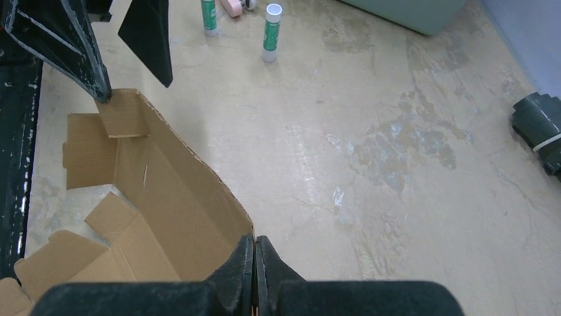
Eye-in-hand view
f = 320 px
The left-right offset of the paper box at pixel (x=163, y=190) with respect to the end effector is 8 cm left.
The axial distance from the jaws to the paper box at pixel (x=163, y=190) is 11 cm.
